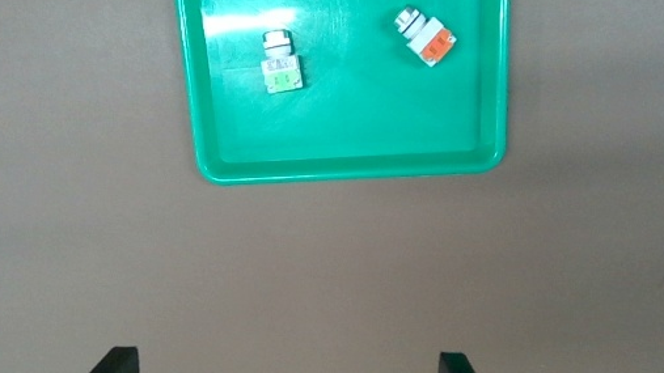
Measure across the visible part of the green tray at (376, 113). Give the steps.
Actual size ≈ 33.5 cm
Edge pixels: (185, 67), (506, 43)
Size in pixels = √((506 − 185)² + (67 − 43)²) = 322 px
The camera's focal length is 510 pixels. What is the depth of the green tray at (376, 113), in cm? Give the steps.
Distance = focal length × actual size ÷ size in pixels = 510 × 33.5 ÷ 322 = 53.1 cm
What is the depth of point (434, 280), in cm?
61.2
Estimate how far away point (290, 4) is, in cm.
53.8
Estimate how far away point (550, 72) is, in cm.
54.1
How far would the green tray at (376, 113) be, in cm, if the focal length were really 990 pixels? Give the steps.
Distance = focal length × actual size ÷ size in pixels = 990 × 33.5 ÷ 322 = 103.0 cm
